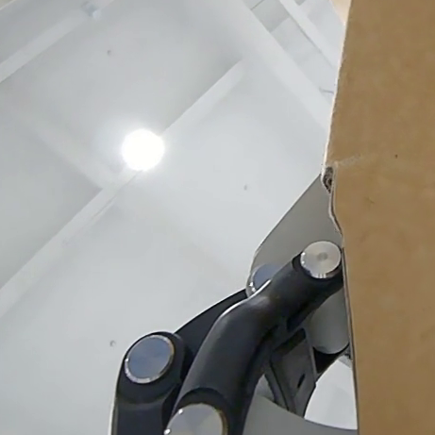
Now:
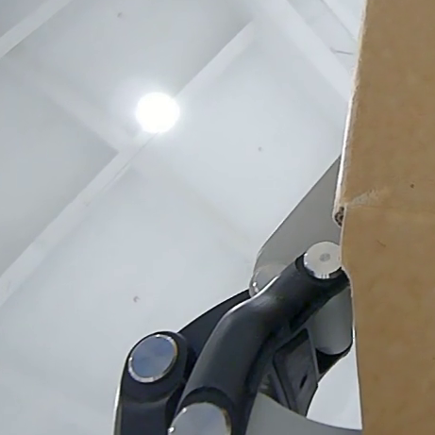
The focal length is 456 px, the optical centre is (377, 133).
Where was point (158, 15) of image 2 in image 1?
[147, 53]
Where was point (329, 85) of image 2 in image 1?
[316, 123]
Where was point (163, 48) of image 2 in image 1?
[151, 86]
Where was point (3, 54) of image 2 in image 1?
out of view
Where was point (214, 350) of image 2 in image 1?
on the gripper
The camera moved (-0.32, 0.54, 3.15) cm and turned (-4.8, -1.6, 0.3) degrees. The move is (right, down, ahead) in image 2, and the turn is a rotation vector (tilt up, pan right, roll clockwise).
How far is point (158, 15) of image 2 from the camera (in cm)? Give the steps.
Same point in image 1: (147, 53)
Lens distortion: small
Corrected for the turn = (147, 53) rotated by (4.8, 1.6, -0.3) degrees = (158, 16)
Disparity in y = 16 − 15 = 1 px, too small to triangulate
Estimated depth ≈ 424.0 cm
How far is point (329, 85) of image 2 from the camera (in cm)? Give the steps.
Same point in image 1: (316, 123)
Lens distortion: small
Corrected for the turn = (316, 123) rotated by (4.8, 1.6, -0.3) degrees = (328, 85)
Disparity in x = 328 − 329 = -1 px, too small to triangulate
Estimated depth ≈ 480.1 cm
